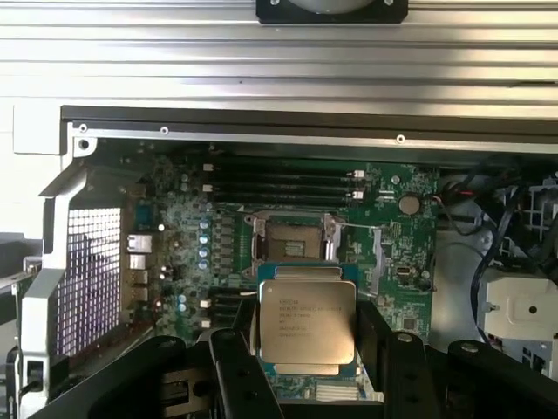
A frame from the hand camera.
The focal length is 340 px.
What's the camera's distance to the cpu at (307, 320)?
Approximately 0.133 m.
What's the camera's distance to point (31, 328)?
Approximately 0.209 m.
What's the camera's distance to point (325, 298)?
Approximately 0.133 m.
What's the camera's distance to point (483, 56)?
Approximately 0.354 m.
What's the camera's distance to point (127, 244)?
Approximately 0.332 m.
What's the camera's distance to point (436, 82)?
Approximately 0.358 m.
